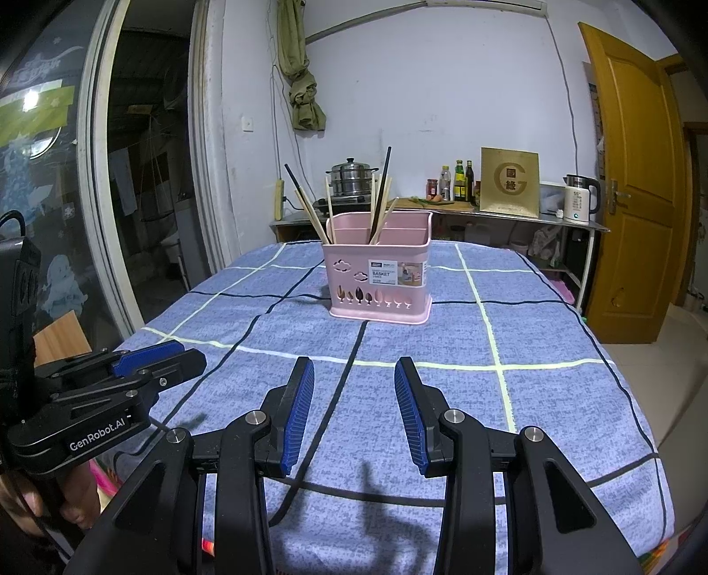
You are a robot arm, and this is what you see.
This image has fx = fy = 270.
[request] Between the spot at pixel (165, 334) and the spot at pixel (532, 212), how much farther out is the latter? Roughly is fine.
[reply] Approx. 636 mm
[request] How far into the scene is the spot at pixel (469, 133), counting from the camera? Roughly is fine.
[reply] Approx. 1321 mm
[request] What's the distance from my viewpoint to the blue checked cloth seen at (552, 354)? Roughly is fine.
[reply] Approx. 256 mm
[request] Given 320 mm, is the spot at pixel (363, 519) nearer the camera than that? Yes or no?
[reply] Yes
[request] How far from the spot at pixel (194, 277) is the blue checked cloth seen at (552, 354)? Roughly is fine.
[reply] Approx. 2190 mm
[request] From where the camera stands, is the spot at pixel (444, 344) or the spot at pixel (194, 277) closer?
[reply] The spot at pixel (444, 344)
